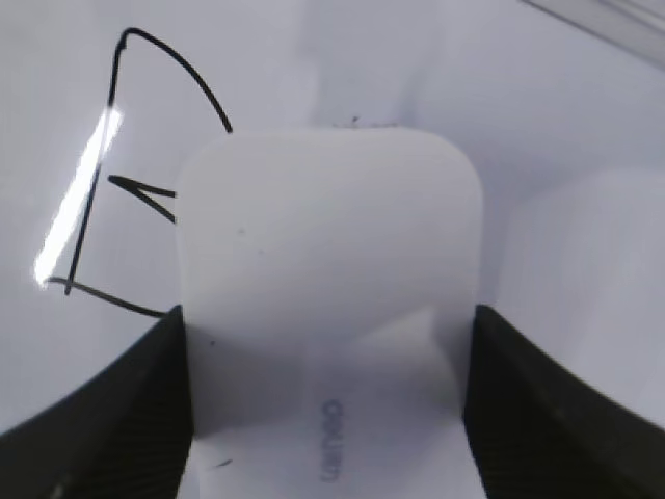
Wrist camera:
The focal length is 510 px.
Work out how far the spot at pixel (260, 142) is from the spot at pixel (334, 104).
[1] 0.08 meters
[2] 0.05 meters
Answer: [1]
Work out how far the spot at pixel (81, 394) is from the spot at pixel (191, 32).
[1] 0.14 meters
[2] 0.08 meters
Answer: [1]
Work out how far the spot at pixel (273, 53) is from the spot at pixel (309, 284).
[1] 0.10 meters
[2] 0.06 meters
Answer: [1]
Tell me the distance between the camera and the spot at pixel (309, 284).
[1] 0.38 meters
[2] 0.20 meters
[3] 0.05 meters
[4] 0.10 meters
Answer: [4]
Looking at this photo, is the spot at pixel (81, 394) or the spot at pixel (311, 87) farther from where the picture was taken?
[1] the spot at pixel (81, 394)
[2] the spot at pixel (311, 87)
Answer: [2]
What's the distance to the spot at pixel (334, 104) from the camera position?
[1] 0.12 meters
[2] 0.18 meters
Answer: [2]
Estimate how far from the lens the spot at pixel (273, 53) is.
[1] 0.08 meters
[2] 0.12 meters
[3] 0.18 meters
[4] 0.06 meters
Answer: [3]
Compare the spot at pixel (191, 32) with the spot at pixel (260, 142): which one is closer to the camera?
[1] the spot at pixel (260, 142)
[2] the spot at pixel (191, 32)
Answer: [1]
